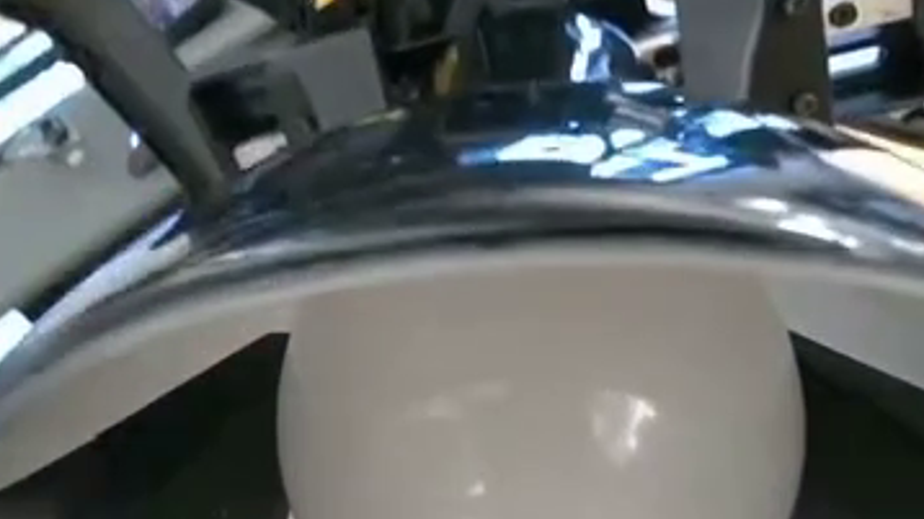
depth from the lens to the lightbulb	3.2in
